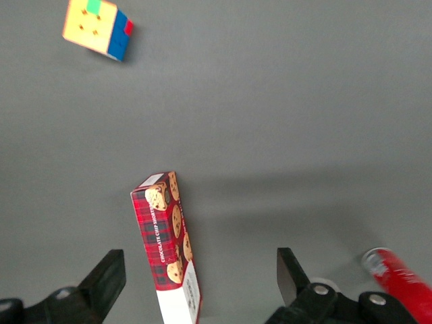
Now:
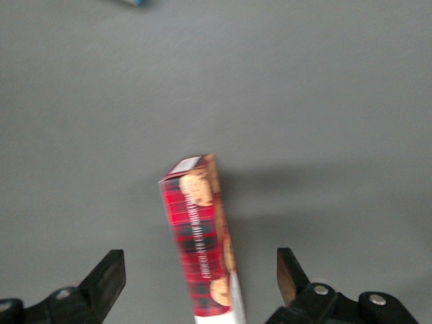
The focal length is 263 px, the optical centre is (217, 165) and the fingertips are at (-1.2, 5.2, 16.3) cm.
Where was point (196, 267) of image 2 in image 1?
[157, 254]
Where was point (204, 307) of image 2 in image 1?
[161, 283]
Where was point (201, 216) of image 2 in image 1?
[159, 217]
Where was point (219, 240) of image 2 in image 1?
[176, 235]
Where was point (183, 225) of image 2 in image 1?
[147, 223]
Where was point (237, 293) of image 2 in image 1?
[193, 277]
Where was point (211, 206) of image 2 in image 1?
[167, 211]
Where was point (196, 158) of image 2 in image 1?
[160, 174]
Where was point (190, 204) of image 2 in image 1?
[152, 208]
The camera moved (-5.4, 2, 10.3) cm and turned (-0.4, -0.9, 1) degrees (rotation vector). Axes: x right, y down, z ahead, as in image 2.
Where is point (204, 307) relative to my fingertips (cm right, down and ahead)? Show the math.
Match in image 1: (161, 283)
Lens distortion: small
With the camera's turn undone = (161, 283) rotated by (0.4, 0.9, -1) degrees = (168, 281)
Shift in x = 168 - 204 = -36 px
Pixels from centre = 168 - 217 = -49 px
Depth = (focal length * move right - pixels from centre * move ahead) / shift = (263 * (-5.4) - (-49) * 10.3) / (-36) = (-1420.2 - (-504.7)) / (-36) = -915.5 / (-36) = 25.4 cm
Right of the camera = (x - centre x) * depth / focal length = (204 - 217) * 25.4 / 263 = -1.3 cm
Down from the camera = (y - centre y) * depth / focal length = (307 - 165) * 25.4 / 263 = 13.7 cm
From the fingertips = (right, down, depth) - fingertips = (-1.3, 13.7, 25.4) - (-1.2, 5.2, 16.3) = (-0.1, 8.5, 9.1) cm
Between the fingers? no
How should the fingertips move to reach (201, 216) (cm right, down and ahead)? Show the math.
Match in image 1: (159, 217)
Lens distortion: small
With the camera's turn undone = (159, 217) rotated by (0.4, 0.9, -1) degrees = (164, 216)
Shift in x = 164 - 201 = -37 px
Pixels from centre = 164 - 217 = -53 px
Depth = (focal length * move right - pixels from centre * move ahead) / shift = (263 * (-5.4) - (-53) * 10.3) / (-37) = (-1420.2 - (-545.9)) / (-37) = -874.3 / (-37) = 23.6 cm
Right of the camera = (x - centre x) * depth / focal length = (201 - 217) * 23.6 / 263 = -1.4 cm
Down from the camera = (y - centre y) * depth / focal length = (216 - 165) * 23.6 / 263 = 4.6 cm
From the fingertips = (right, down, depth) - fingertips = (-1.4, 4.6, 23.6) - (-1.2, 5.2, 16.3) = (-0.2, -0.6, 7.3) cm
Between the fingers? no
